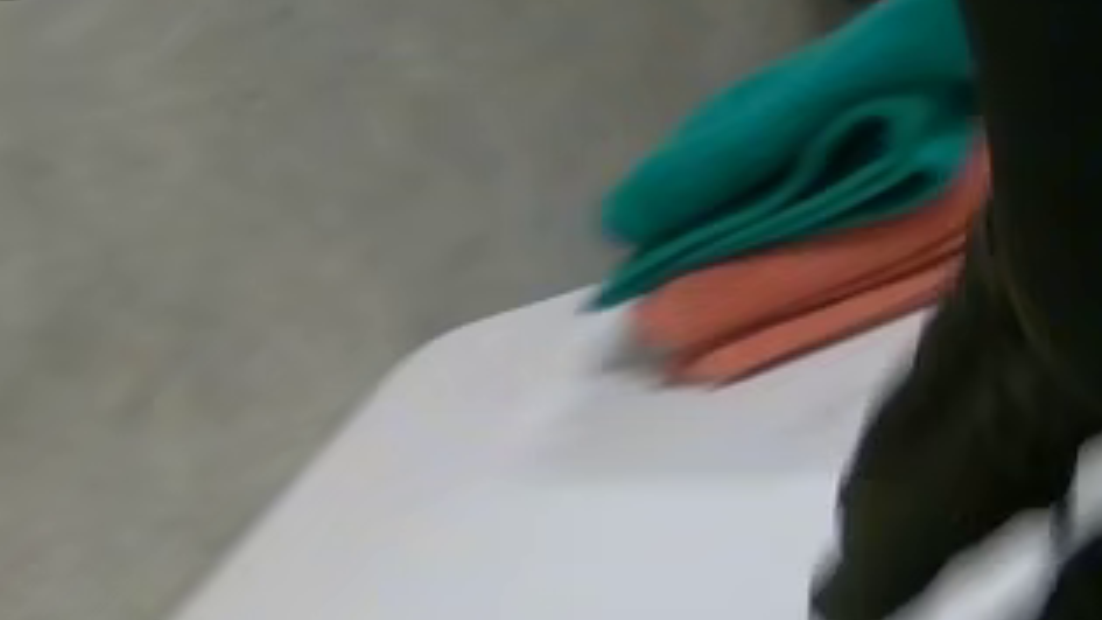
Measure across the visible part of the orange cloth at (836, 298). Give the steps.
Physical size: about 4.5 cm
Opposite edges: (810, 240), (852, 333)
Apparent size = sqrt((852 - 810)^2 + (333 - 240)^2) = 102 px
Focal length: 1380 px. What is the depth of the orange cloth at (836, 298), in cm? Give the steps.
Distance = focal length * physical size / apparent size = 1380 * 4.5 / 102 = 60.9 cm
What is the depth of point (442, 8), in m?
1.12
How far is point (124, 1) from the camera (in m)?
0.87
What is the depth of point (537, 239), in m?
1.13
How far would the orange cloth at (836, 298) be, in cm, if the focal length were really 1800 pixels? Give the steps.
Distance = focal length * physical size / apparent size = 1800 * 4.5 / 102 = 79.4 cm
